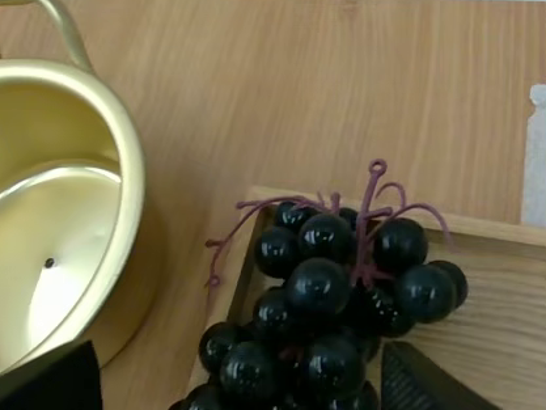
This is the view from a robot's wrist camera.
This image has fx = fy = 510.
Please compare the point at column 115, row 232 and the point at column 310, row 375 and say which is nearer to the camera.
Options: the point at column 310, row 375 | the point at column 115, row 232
the point at column 310, row 375
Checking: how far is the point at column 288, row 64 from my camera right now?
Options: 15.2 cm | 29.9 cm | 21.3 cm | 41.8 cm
29.9 cm
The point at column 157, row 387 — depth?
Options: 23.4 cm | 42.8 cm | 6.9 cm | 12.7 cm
23.4 cm
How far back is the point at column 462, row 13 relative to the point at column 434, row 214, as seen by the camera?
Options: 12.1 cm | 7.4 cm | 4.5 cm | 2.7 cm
7.4 cm
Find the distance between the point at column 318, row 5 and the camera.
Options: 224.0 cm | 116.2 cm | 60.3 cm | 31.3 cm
31.3 cm
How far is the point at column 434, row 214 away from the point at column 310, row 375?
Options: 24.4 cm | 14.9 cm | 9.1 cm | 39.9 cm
9.1 cm
